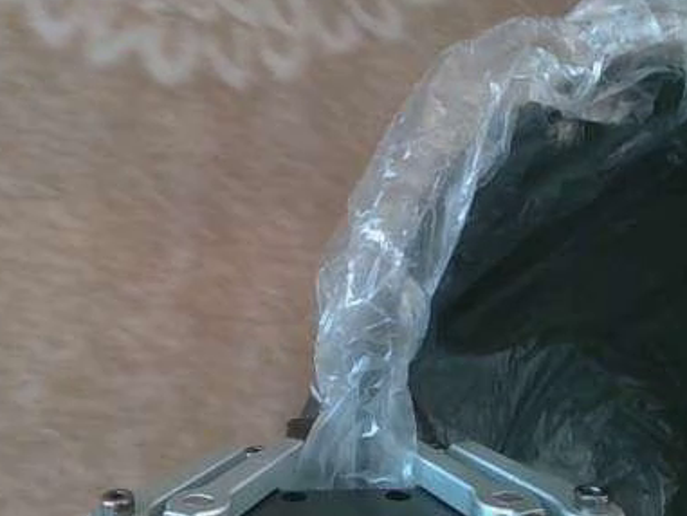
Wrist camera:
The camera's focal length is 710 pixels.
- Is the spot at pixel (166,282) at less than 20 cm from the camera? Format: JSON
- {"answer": false}
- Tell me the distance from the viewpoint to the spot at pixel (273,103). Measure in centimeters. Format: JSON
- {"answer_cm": 52.4}
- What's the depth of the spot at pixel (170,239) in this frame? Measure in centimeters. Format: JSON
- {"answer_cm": 46.7}
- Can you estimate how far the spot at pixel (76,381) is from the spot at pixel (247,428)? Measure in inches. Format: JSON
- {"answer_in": 4.3}
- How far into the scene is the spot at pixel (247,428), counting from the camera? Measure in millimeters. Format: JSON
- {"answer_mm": 438}
